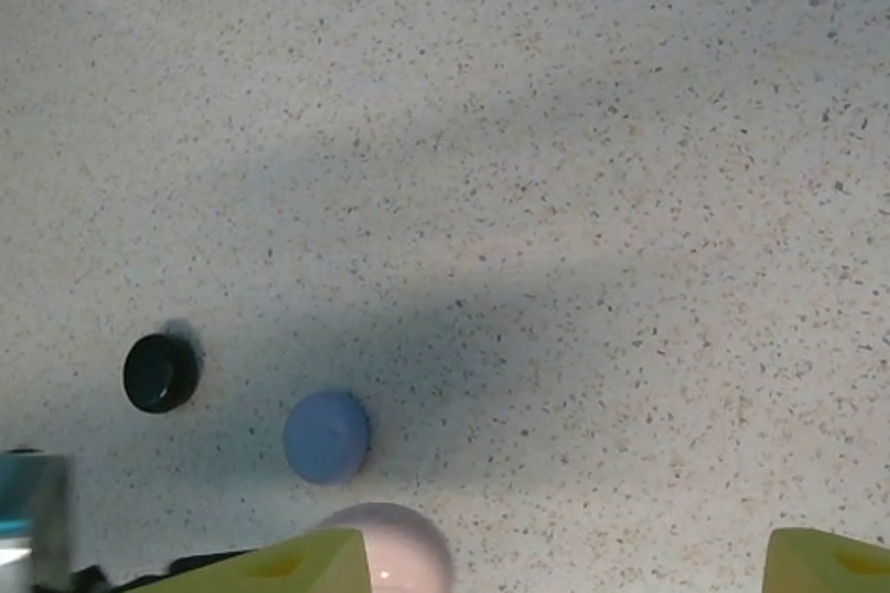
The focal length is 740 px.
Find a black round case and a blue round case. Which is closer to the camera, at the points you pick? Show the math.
Black round case: at (160, 371), depth ≈ 44.0 cm
Blue round case: at (326, 435), depth ≈ 38.0 cm
Compare the depths: 38.0 < 44.0
Closer to the camera: blue round case
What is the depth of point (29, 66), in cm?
56.1
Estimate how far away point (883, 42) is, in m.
0.31
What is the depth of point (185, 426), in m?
0.45
